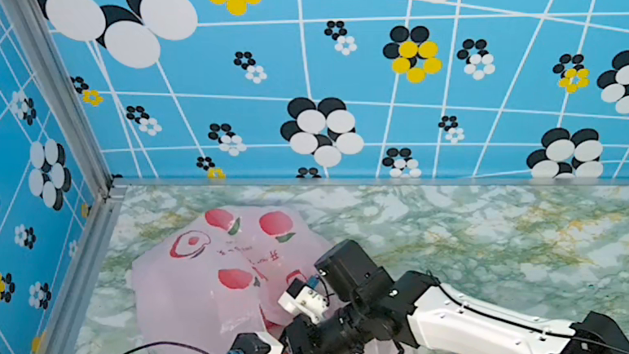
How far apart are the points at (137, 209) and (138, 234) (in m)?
0.065
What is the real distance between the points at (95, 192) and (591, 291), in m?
0.999
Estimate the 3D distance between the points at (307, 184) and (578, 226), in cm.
54.5
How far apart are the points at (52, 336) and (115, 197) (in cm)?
31.8
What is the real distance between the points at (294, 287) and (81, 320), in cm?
42.9
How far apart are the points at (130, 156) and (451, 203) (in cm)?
66.0
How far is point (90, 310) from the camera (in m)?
1.045
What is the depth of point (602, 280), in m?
1.078
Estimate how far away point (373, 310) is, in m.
0.712
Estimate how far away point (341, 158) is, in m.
1.243
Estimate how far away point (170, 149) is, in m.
1.217
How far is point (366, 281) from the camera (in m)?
0.739
